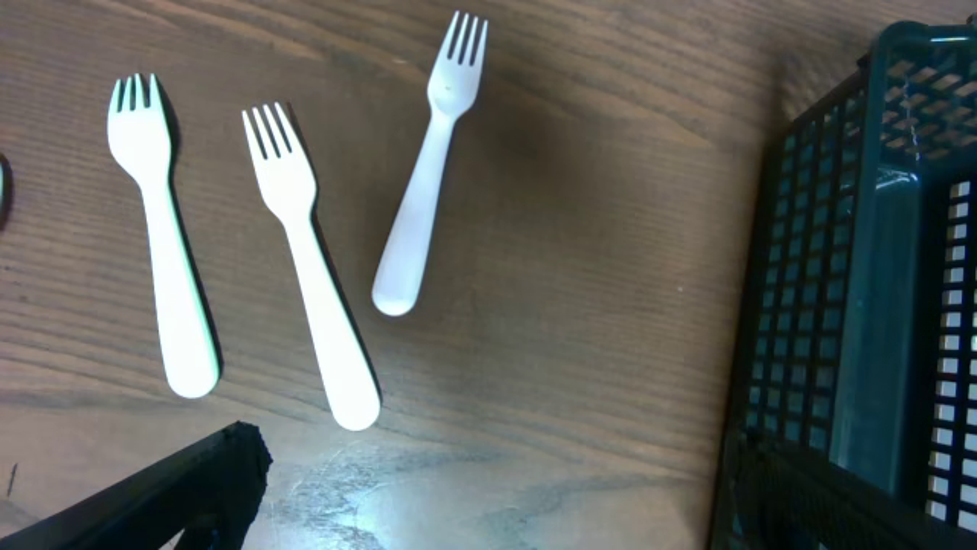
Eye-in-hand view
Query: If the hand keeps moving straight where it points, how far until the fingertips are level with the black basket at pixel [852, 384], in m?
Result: 0.079 metres
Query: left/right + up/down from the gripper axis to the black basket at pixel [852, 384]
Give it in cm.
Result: right: 13.7 centimetres; down: 4.7 centimetres
